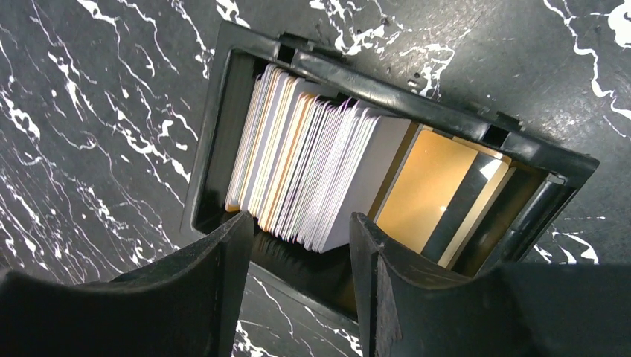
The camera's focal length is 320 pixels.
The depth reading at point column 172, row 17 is 23.7 centimeters.
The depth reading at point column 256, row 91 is 17.2 centimeters.
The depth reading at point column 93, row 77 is 28.0 centimeters.
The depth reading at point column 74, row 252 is 36.4 centimeters.
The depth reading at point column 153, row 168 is 28.6 centimeters.
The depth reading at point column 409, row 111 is 12.8 centimeters.
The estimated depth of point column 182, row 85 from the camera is 25.1 centimeters.
